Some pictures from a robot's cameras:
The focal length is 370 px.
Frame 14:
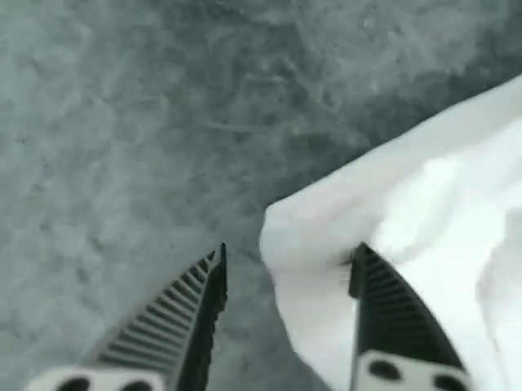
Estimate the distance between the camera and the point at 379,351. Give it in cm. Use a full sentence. The point at 379,351 appears at a camera distance of 8.0 centimeters.
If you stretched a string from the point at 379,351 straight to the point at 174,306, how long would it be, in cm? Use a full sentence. The distance separating the point at 379,351 and the point at 174,306 is roughly 5.0 centimeters.
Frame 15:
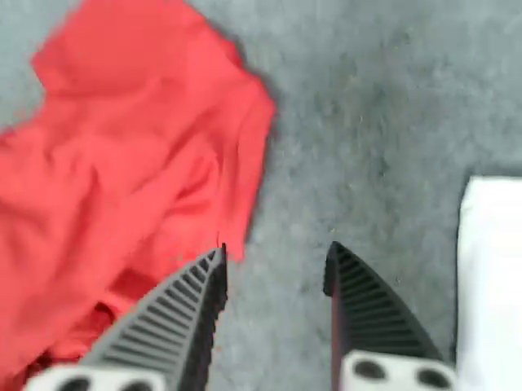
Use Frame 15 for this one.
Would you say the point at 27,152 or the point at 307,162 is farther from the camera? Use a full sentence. Depth comparison of the point at 27,152 and the point at 307,162: the farther is the point at 307,162.
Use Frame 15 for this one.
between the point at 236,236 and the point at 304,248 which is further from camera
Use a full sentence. Of the point at 236,236 and the point at 304,248, the more distant from the viewpoint is the point at 304,248.
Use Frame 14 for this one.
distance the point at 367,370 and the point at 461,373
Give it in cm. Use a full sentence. The 3D distance between the point at 367,370 and the point at 461,373 comes to 1.9 centimeters.
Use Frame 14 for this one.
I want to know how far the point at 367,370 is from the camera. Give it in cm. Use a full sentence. The point at 367,370 sits 7.3 centimeters from the camera.
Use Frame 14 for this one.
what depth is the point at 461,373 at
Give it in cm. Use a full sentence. In camera coordinates, the point at 461,373 has a depth of 7.3 centimeters.
